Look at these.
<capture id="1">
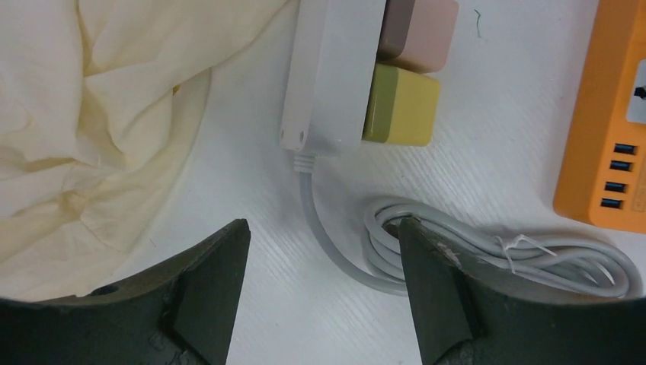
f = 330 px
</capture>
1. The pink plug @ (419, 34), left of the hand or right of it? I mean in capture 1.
right
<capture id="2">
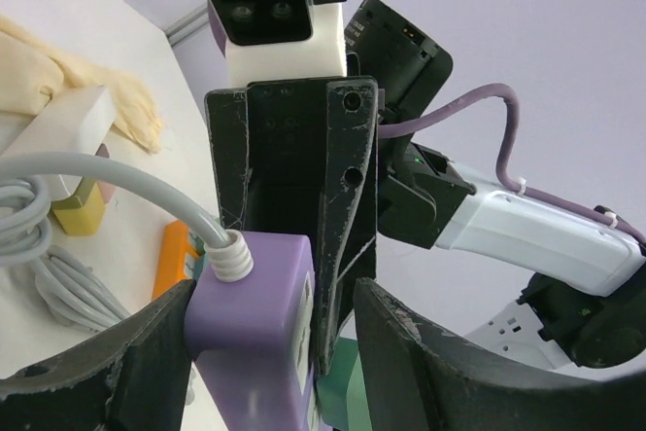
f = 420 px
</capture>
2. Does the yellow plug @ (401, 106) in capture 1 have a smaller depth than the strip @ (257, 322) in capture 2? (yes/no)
no
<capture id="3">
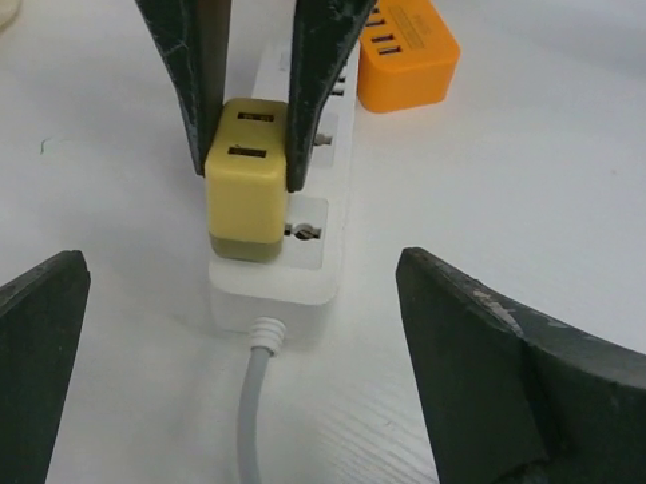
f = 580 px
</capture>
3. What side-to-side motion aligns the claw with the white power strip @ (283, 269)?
14 mm to the right
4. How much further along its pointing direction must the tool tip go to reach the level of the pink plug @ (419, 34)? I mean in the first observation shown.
92 mm
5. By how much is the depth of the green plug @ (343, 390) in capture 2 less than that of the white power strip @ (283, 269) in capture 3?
42 mm
